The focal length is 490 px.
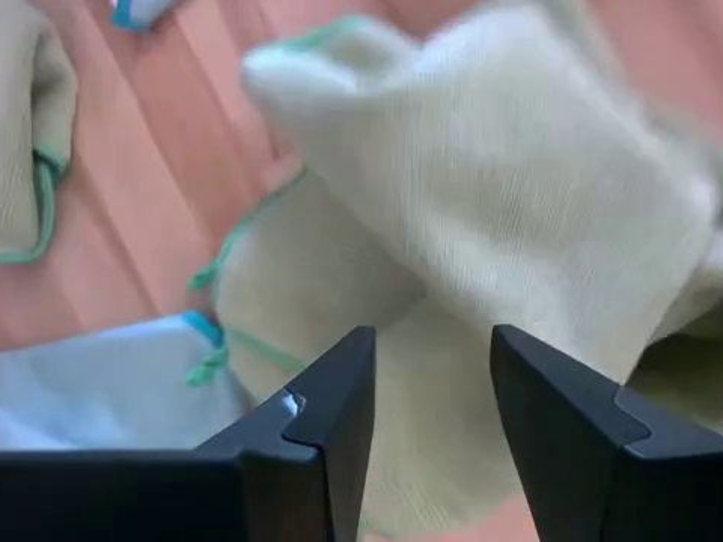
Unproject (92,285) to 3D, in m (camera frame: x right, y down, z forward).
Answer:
(-0.149, 0.008, 0.285)

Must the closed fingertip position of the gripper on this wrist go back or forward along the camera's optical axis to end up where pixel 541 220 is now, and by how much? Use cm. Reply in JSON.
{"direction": "forward", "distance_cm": 2.0}

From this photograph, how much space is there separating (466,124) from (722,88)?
0.520ft

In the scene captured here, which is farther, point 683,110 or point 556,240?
point 683,110

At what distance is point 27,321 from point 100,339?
55mm

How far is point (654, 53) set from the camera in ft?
0.687

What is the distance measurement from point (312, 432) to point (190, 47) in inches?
10.36

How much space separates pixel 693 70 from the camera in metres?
0.205

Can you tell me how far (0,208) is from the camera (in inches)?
10.77

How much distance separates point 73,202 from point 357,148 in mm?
224

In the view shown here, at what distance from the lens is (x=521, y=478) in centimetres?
9.0

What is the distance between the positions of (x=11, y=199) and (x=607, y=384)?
30.4 centimetres

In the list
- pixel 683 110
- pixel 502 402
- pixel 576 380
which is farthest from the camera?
pixel 683 110

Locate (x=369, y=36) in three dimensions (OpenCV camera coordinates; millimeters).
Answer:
(3, -81, 168)

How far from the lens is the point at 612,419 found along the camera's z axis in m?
0.063

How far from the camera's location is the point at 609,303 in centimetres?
12.5

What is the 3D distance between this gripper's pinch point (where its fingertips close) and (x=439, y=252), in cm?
3.0

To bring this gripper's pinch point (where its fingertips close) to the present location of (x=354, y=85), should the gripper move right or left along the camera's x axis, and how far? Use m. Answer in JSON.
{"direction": "left", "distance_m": 0.021}

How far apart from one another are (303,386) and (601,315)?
0.088 metres

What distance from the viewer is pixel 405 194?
0.128 metres

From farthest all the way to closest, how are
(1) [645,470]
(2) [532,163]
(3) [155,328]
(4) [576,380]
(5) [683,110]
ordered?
(3) [155,328], (5) [683,110], (2) [532,163], (4) [576,380], (1) [645,470]

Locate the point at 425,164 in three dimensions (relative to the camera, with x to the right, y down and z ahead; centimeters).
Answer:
(1.7, -2.8, 12.7)

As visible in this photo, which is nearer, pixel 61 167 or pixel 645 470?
pixel 645 470

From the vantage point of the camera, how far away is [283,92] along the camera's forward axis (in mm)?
138

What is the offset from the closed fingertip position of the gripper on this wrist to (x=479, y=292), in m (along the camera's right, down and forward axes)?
(0.011, -0.012, 0.016)

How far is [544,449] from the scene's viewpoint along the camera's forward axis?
7.8 centimetres

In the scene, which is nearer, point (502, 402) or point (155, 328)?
point (502, 402)
